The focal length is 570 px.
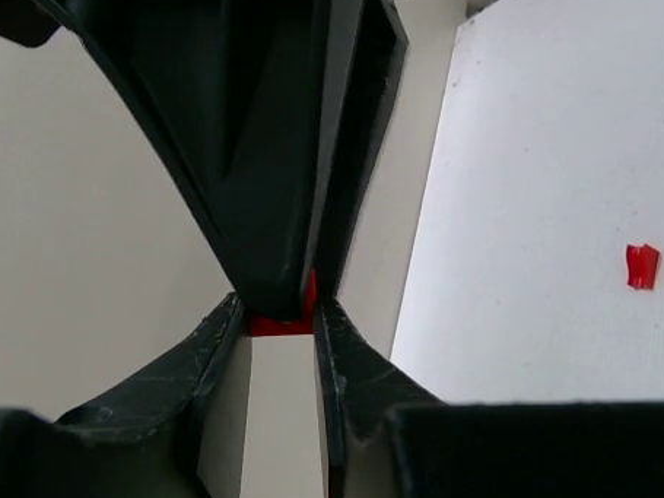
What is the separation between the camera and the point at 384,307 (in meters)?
0.716

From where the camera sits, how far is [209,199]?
129 mm

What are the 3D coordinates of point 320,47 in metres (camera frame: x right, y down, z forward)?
(-0.002, -0.040, 0.114)

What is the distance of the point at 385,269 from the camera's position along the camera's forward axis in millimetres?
724

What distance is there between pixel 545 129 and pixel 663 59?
128 mm

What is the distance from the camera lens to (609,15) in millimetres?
608

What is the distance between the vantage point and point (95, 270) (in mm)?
541

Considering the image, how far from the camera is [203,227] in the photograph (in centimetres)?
12.9

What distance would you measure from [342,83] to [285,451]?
4.07 inches

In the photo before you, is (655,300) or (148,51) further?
(655,300)

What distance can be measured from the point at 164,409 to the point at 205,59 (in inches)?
3.24

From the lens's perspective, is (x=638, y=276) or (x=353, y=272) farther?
(x=353, y=272)

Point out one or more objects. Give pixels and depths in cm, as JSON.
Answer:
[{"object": "red lego", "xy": [275, 327], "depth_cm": 11.7}]

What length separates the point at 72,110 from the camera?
1.805ft

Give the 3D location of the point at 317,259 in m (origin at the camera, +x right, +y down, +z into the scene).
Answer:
(-0.004, 0.003, 0.160)

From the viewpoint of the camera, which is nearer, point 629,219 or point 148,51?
point 148,51

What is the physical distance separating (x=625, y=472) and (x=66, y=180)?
1.905 feet

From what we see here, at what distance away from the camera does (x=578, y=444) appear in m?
0.034
